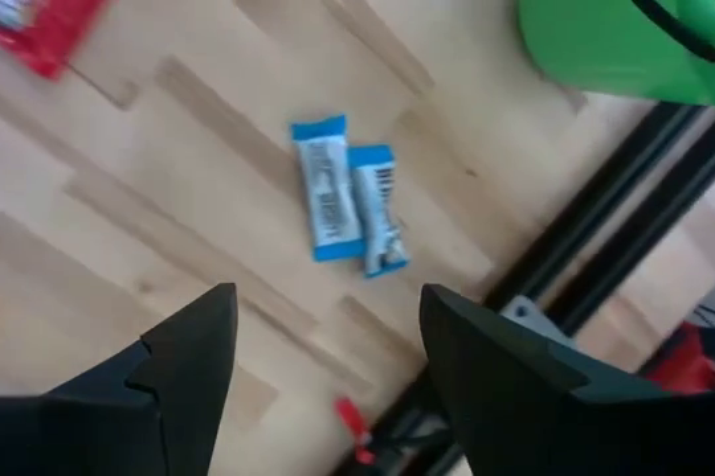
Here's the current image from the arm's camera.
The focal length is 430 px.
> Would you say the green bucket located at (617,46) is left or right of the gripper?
Right.
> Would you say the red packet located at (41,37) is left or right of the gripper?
Left.
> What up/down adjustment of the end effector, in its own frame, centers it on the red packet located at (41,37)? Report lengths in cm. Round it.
Up: 7 cm.
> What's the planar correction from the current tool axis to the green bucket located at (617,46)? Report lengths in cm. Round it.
Right: 14 cm / up: 7 cm.
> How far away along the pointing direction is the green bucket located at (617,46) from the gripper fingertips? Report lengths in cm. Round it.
13 cm.
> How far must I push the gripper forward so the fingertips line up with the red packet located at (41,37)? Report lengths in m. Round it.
0.15 m.
